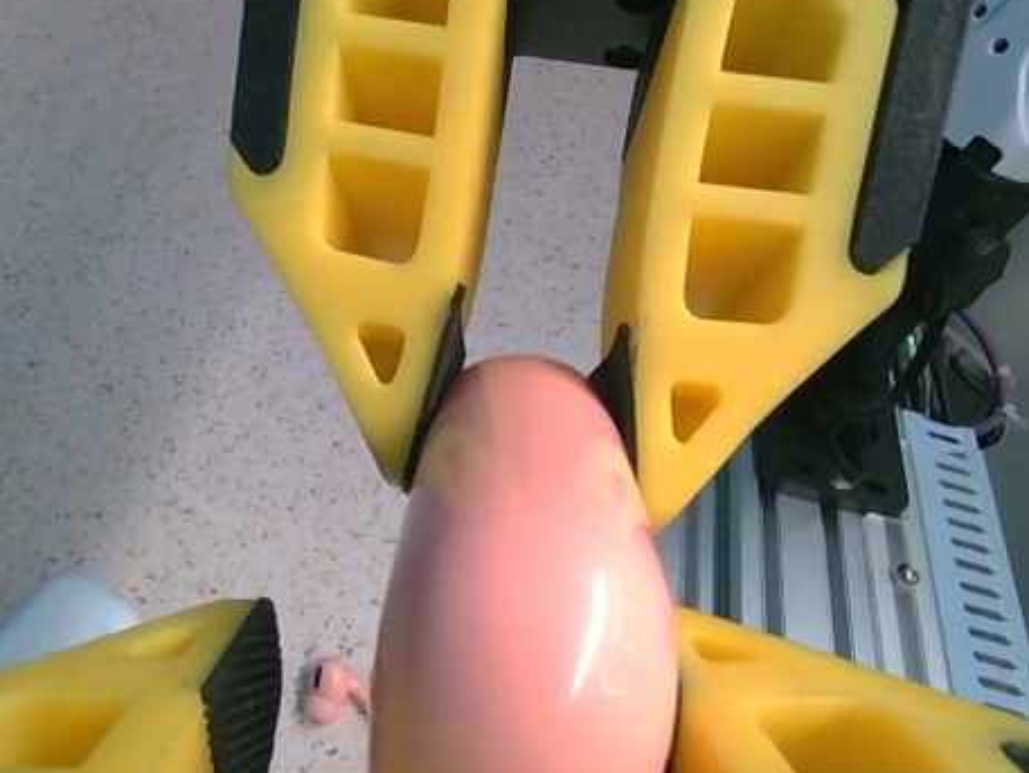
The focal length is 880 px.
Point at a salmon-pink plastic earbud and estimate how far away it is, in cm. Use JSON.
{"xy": [332, 681], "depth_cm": 31.3}
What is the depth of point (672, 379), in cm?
8.7
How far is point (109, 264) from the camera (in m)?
0.446
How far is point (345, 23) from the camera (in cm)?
8.8
